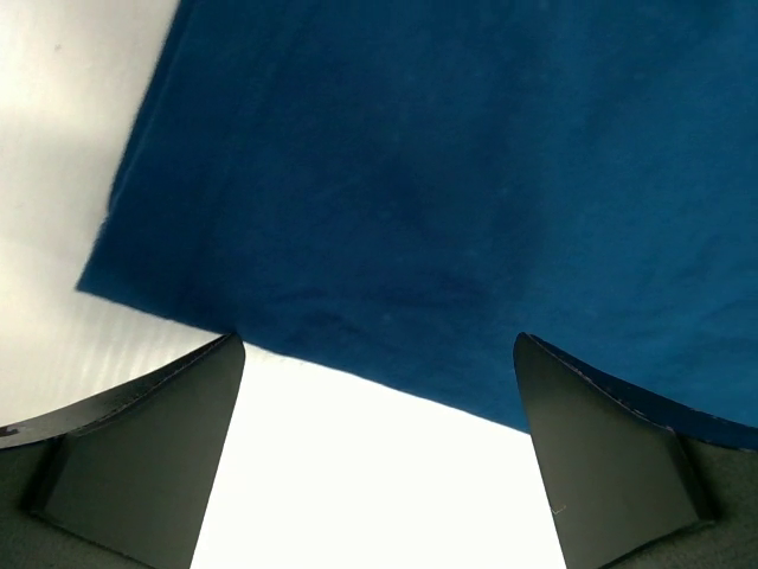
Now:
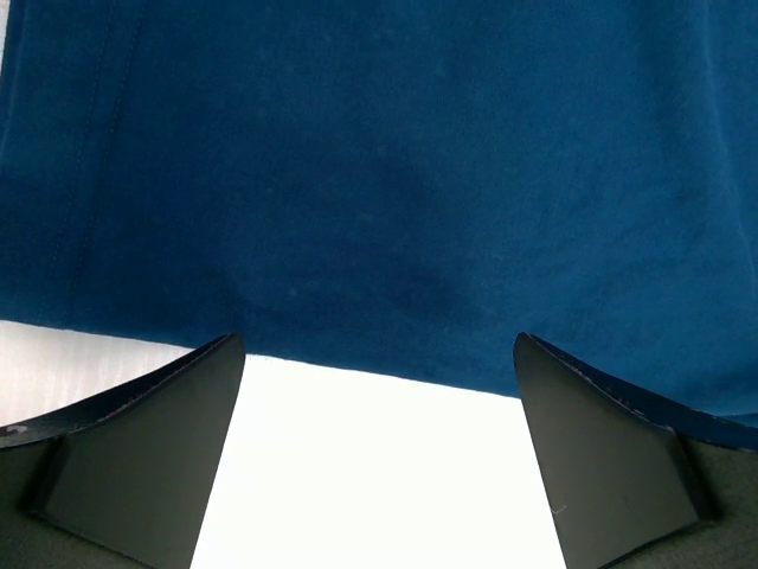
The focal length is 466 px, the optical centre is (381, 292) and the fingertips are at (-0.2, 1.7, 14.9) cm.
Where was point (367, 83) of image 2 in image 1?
[506, 123]
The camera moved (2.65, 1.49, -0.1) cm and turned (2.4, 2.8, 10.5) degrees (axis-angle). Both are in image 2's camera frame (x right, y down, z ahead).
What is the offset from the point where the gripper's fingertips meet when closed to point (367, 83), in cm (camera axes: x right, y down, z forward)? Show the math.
In image 1: (506, 123)
Lens distortion: small
Corrected for the turn = (506, 123) rotated by (-2.4, -2.8, -10.5) degrees = (450, 129)
Disparity in x = 450 - 367 = 83 px
Pixels from centre = 450 - 381 = 69 px
Depth = (focal length · move right - pixels from centre · move ahead) / disparity = (466 · 2.65 - 69 · (-0.1)) / 83 = (1234.9 - (-6.9)) / 83 = 1241.8 / 83 = 15.0 cm
Right of the camera = (x - centre x) · depth / focal length = (367 - 381) · 15.0 / 466 = -0.5 cm
Down from the camera = (y - centre y) · depth / focal length = (83 - 292) · 15.0 / 466 = -6.7 cm
From the fingertips = (right, down, depth) - fingertips = (-0.5, -6.7, 15.0) - (-0.2, 1.7, 14.9) = (-0.3, -8.4, 0.1) cm
If I closed now, would that point be between the fingertips? no
